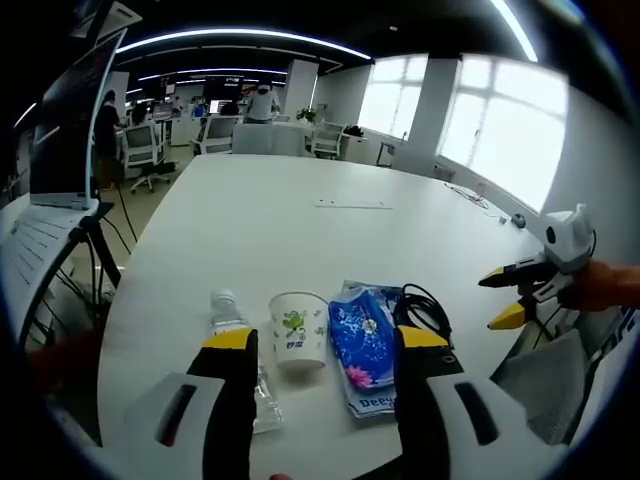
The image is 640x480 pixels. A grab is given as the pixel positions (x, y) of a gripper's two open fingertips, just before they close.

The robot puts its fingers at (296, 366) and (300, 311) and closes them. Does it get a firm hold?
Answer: No

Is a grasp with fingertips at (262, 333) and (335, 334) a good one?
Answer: Yes

